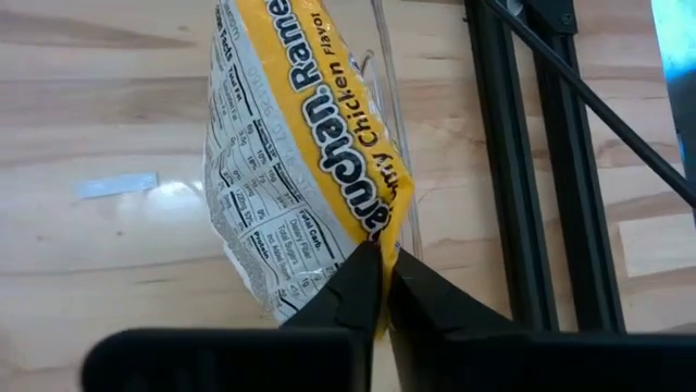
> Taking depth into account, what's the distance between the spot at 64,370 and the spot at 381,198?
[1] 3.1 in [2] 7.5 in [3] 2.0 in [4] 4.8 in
2
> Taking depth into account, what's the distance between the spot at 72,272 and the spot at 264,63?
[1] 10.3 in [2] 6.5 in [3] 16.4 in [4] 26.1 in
2
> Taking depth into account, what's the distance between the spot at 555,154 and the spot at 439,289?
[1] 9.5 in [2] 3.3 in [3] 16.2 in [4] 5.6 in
1
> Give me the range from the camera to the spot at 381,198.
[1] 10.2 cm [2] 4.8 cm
1
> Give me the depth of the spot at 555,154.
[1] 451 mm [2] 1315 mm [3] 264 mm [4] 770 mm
3
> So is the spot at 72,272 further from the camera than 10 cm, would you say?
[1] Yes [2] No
1
